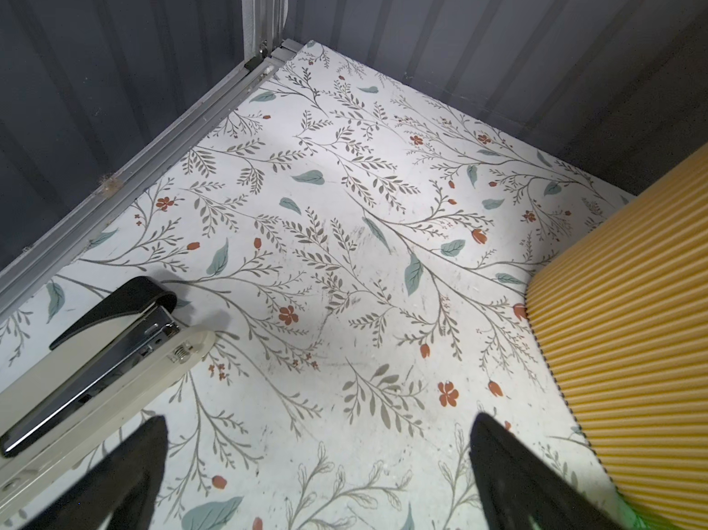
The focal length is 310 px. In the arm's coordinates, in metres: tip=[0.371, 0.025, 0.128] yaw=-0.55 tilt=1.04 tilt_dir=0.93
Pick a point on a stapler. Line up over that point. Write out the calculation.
Stapler: at (124, 353)
Going straight down, the gripper lands at: (284, 451)
Error right in the picture ~ -0.097 m
Error up in the picture ~ 0.045 m
Picture right, in the arm's axes = (cos(yaw), sin(yaw)) = (cos(-0.55), sin(-0.55)) = (0.853, -0.523)
Picture up, in the arm's axes = (-sin(yaw), cos(yaw)) = (0.523, 0.853)
Move = error right * picture right + error up * picture up = -0.097 * (0.853, -0.523) + 0.045 * (0.523, 0.853) = (-0.059, 0.089) m
New position = tip + move = (0.371, 0.025) + (-0.059, 0.089) = (0.312, 0.114) m
Distance to move = sqrt((-0.059)**2 + 0.089**2) = 0.107 m
Lined up to begin with (within 0.02 m)? 0.107 >= 0.02, so no
